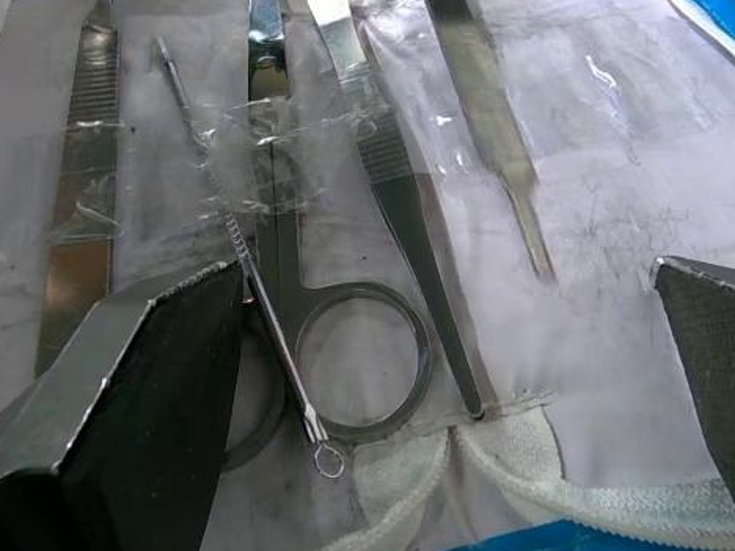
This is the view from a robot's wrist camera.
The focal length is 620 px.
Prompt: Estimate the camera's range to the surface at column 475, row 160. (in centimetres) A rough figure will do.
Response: 12 centimeters

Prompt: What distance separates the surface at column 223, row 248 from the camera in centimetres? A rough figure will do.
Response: 12 centimeters

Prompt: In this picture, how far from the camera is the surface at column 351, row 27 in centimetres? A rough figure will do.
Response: 15 centimeters

